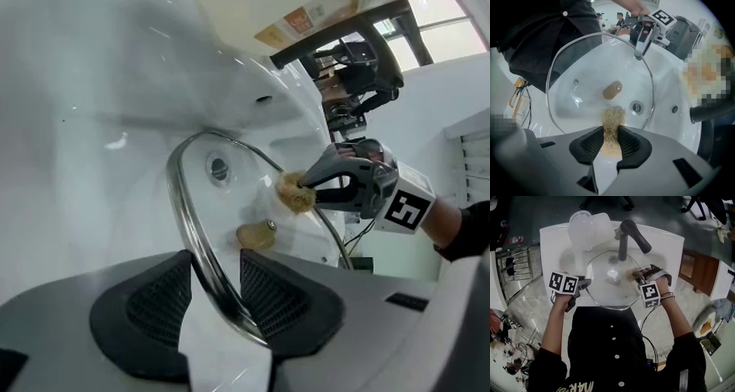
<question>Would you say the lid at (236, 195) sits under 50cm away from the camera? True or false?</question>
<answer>True.</answer>
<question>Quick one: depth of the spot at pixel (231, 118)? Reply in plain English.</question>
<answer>Looks like 21.7cm.</answer>
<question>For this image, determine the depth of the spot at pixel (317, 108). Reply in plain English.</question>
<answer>Around 35.4cm.</answer>
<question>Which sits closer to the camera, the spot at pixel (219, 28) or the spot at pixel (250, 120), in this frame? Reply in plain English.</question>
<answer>It's the spot at pixel (219, 28).</answer>
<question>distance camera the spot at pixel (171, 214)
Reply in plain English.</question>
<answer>Approximately 18.1cm.</answer>
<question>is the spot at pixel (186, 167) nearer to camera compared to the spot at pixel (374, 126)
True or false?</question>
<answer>True.</answer>
